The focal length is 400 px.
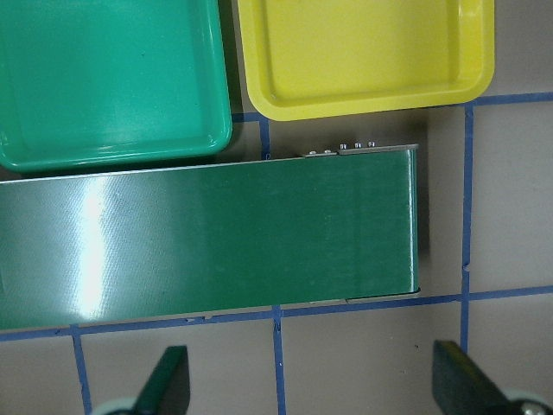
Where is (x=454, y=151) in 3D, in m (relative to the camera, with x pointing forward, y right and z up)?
(0.468, 0.206, 0.065)

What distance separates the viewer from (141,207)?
39.2 centimetres

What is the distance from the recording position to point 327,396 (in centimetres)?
52.0

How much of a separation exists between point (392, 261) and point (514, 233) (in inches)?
7.47

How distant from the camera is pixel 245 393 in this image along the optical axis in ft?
1.683

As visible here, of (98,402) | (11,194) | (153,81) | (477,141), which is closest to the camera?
(11,194)

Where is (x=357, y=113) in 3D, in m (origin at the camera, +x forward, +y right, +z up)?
(0.428, 0.084, 0.100)

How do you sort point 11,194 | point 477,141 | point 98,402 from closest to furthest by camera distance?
point 11,194 → point 477,141 → point 98,402

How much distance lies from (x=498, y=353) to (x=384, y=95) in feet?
1.203

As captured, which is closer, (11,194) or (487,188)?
(11,194)

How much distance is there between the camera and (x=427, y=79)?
0.449m

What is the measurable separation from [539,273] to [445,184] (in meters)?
0.174

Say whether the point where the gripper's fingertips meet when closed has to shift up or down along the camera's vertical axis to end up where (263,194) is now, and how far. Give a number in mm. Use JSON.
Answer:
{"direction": "up", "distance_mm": 70}

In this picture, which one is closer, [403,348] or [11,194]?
[11,194]

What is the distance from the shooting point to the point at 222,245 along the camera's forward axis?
0.402 metres

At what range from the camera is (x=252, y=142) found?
0.454m

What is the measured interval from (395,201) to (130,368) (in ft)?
1.234

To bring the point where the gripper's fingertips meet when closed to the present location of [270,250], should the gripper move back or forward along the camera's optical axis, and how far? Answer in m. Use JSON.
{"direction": "forward", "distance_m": 0.245}

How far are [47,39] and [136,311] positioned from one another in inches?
11.84

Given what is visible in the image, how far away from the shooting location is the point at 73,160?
427 mm

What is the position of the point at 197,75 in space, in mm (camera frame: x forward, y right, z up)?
(436, -88, 143)

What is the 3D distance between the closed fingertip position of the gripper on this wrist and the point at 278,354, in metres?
0.367

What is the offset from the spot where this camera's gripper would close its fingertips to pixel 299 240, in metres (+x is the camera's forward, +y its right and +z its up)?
(0.245, 0.010, 0.024)

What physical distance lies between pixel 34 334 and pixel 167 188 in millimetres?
270

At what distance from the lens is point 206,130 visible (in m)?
0.446

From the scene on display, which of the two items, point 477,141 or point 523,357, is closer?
point 477,141

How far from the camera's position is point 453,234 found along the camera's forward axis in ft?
1.599
